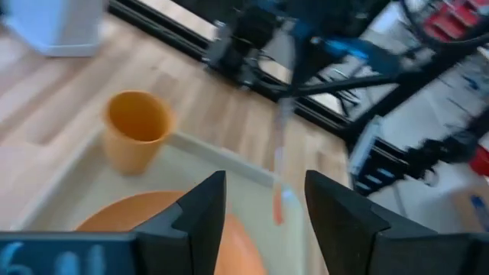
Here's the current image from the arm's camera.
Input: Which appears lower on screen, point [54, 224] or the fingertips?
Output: Point [54, 224] is lower in the image.
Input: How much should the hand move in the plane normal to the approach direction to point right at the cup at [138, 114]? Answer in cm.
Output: You'd move 15.4 centimeters left and 2.4 centimeters down.
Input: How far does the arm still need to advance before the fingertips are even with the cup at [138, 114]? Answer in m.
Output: About 0.221 meters.
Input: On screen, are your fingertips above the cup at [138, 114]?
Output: No.
